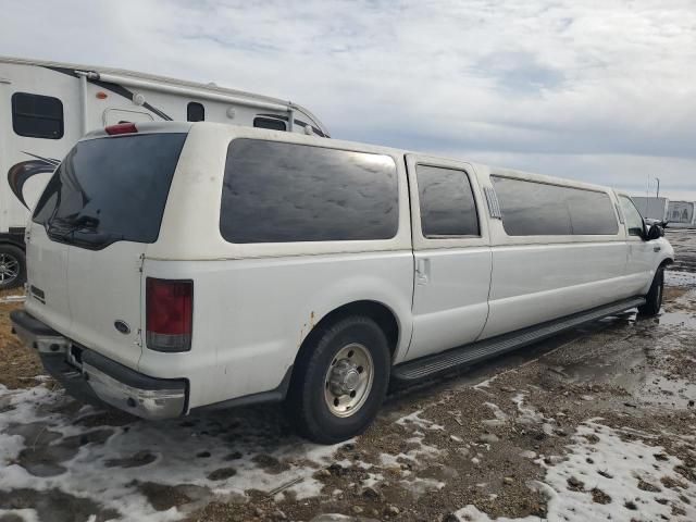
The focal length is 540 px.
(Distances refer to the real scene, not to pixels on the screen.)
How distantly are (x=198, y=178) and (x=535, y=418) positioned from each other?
10.2 ft

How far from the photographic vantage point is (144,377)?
2.69 metres

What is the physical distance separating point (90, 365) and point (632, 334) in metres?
6.69

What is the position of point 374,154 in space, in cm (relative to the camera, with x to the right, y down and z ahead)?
(18, -73, 373)

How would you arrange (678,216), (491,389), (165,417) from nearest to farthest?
(165,417) < (491,389) < (678,216)

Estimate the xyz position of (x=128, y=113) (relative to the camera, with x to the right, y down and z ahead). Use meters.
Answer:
(-3.16, -2.13, 7.78)

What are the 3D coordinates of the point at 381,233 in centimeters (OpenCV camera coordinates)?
(22, -19, 363)

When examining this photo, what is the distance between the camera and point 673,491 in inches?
126

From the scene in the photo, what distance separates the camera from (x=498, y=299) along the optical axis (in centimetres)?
470

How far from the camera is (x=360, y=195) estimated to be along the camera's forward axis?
3.55 m

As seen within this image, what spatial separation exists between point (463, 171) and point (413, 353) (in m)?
1.58

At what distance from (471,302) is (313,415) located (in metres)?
1.73

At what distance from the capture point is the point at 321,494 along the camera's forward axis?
2.96 meters

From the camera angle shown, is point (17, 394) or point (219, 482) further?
point (17, 394)

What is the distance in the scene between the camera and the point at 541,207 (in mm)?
5328

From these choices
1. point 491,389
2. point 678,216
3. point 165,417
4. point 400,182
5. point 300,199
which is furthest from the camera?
point 678,216

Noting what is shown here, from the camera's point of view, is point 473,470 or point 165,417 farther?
point 473,470

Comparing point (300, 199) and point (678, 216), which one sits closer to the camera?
point (300, 199)

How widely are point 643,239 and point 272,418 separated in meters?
5.97

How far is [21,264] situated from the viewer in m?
7.68

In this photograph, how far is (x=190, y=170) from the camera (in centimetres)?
275

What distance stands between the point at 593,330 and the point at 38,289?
263 inches

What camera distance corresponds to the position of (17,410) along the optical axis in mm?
3777
